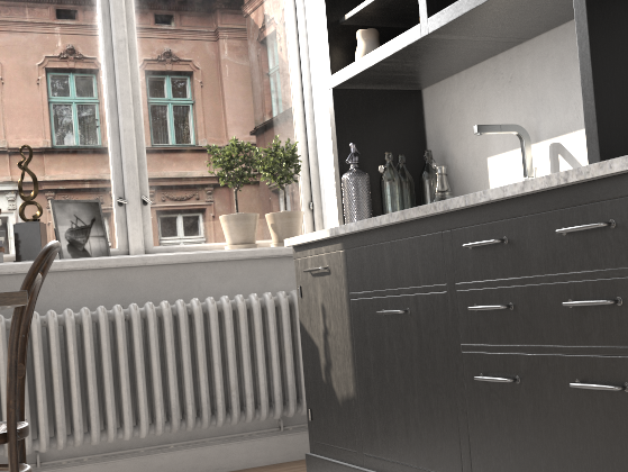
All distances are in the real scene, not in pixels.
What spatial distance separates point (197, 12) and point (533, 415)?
9.63 feet

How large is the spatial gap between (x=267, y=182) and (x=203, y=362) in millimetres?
927

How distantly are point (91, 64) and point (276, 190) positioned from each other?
39.3 inches

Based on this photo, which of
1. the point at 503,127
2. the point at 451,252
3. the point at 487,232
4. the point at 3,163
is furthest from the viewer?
the point at 3,163

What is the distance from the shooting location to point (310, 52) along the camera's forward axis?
4.84 meters

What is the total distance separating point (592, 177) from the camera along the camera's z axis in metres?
2.11

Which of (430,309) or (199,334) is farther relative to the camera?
(199,334)

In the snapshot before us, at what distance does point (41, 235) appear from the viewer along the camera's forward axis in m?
4.15

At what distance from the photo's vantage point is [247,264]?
445 cm

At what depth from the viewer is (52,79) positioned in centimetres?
445

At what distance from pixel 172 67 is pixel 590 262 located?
2.89 metres

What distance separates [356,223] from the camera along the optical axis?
325 cm

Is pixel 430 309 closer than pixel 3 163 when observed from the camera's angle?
Yes

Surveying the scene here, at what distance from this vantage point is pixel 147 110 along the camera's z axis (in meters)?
4.59

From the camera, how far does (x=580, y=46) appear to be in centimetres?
249

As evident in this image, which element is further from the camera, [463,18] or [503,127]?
[503,127]

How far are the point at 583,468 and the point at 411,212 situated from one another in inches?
37.4

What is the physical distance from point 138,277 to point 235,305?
418 millimetres

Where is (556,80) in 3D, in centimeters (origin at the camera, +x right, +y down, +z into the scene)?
(80, -52, 326)

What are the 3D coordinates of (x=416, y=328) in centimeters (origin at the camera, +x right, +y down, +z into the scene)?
(31, 28, 297)

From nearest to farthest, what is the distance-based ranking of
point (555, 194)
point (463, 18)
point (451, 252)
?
point (555, 194) < point (451, 252) < point (463, 18)

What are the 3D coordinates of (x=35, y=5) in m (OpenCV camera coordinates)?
(-1.19, -0.99, 4.45)

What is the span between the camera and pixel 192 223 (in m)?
4.62
